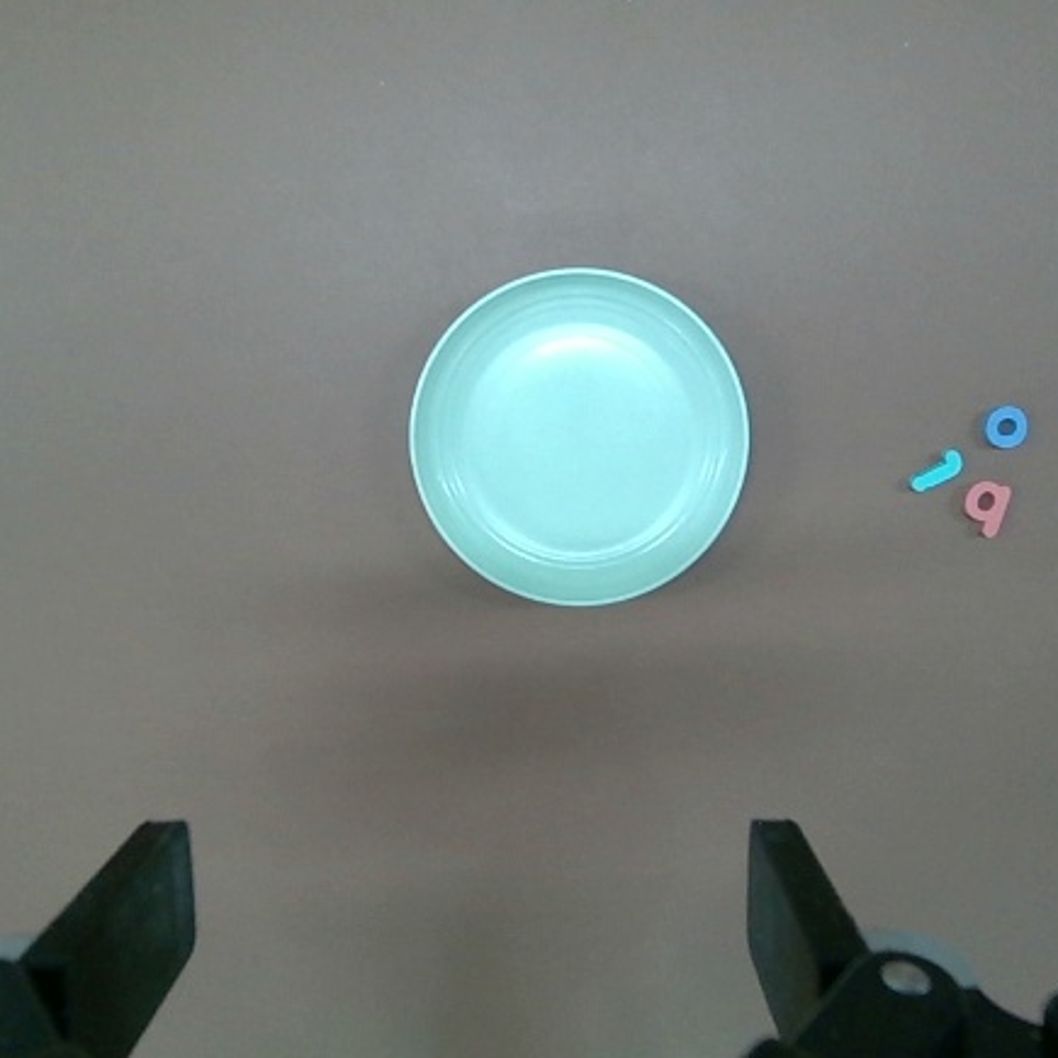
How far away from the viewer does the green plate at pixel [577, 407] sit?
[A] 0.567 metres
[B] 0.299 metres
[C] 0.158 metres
A
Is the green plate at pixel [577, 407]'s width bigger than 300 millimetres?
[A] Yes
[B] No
B
